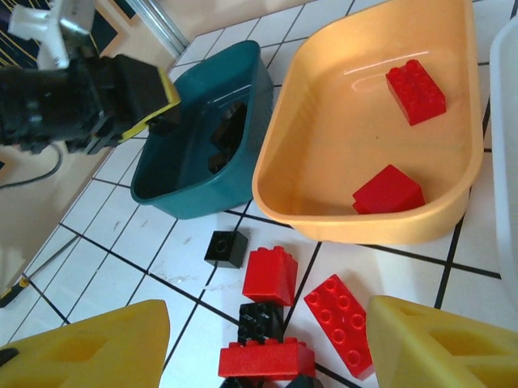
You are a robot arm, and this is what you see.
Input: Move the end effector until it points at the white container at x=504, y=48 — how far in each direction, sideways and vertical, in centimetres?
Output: 16.6 centimetres right / 6.7 centimetres up.
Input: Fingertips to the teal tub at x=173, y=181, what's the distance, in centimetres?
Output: 36.0 centimetres.
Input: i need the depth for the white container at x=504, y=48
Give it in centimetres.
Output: 21.8 centimetres.
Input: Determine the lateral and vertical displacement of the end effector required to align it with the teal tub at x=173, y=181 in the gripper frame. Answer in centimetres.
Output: 11.7 centimetres left / 10.0 centimetres down.
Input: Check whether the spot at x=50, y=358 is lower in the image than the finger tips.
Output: Yes.
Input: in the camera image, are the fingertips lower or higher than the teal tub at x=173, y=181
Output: Lower.
